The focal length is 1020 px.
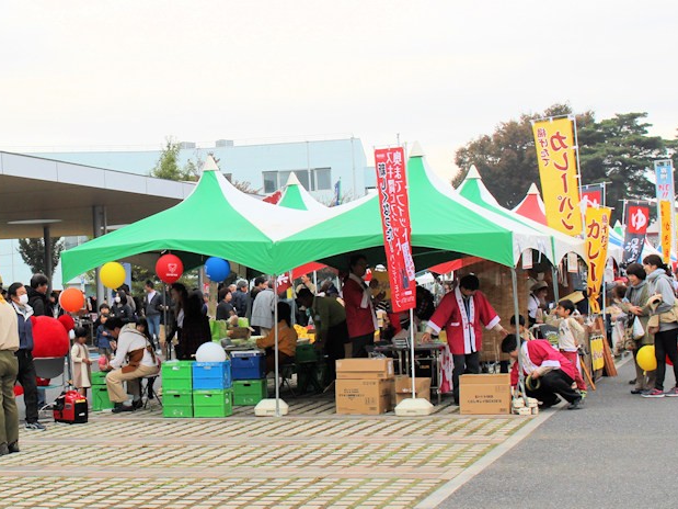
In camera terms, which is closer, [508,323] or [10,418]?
[10,418]

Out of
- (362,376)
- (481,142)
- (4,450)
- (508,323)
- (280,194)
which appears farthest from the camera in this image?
(481,142)

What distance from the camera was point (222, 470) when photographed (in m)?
8.85

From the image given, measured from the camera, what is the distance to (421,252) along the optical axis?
18.9m

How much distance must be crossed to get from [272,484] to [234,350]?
21.0 feet

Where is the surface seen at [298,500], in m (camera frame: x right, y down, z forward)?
(-0.29, 1.77, 7.36)

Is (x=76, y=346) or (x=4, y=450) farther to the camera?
(x=76, y=346)

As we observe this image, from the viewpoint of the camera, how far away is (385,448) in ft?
31.8

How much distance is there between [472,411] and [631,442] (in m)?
2.84

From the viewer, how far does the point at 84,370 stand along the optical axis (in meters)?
13.6

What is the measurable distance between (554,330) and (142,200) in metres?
17.3

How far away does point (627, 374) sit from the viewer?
17.1m

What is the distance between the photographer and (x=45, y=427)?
41.0ft

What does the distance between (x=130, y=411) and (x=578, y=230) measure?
8066 mm

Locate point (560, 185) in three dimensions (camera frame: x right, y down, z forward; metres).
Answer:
(3.72, -1.15, 17.10)

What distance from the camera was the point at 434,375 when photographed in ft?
44.5

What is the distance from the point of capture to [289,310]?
14.9 meters

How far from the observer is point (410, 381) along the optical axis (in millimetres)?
12714

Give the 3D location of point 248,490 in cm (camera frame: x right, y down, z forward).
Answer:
(-69, 180, 781)

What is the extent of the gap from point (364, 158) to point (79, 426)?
4723cm

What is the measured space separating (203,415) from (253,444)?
2.71 meters

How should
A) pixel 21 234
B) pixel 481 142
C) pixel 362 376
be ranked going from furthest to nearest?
1. pixel 481 142
2. pixel 21 234
3. pixel 362 376

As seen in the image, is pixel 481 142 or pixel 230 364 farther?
pixel 481 142
